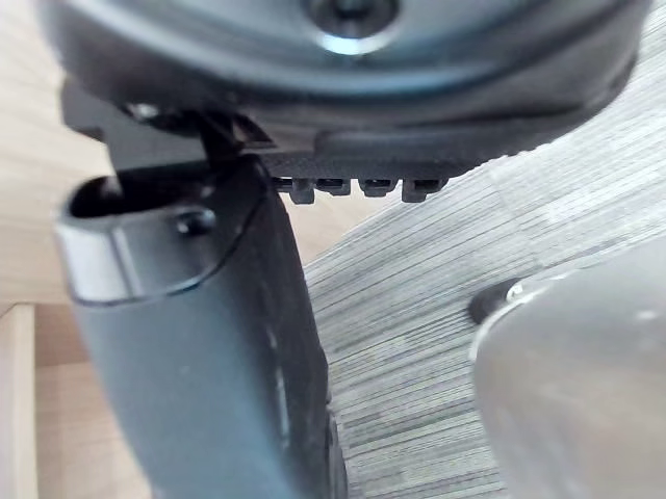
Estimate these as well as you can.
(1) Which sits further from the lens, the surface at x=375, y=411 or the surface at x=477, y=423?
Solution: the surface at x=375, y=411
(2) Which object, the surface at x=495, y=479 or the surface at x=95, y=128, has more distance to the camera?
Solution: the surface at x=495, y=479
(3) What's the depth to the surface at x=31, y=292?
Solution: about 39.4 cm
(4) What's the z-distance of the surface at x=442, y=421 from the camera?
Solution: about 57.4 cm
